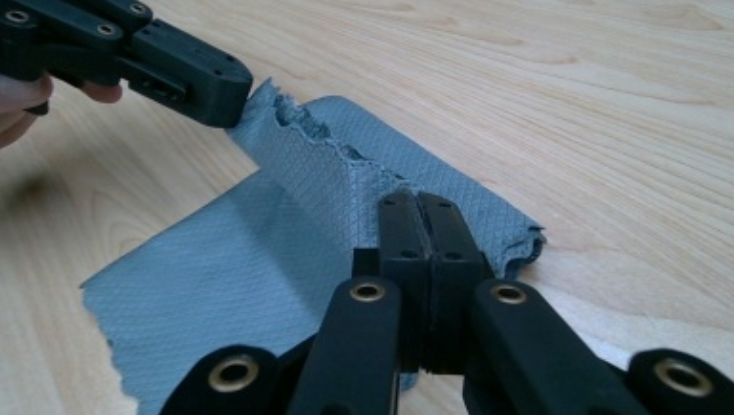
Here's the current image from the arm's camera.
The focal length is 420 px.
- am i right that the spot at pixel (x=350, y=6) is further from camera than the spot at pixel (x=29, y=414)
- yes
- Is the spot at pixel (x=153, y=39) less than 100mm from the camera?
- no
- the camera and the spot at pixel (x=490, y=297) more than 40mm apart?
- yes
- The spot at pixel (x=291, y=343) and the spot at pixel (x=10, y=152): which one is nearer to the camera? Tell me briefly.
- The spot at pixel (x=291, y=343) is nearer.
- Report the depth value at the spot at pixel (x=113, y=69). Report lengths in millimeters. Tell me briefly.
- Roughly 147mm.
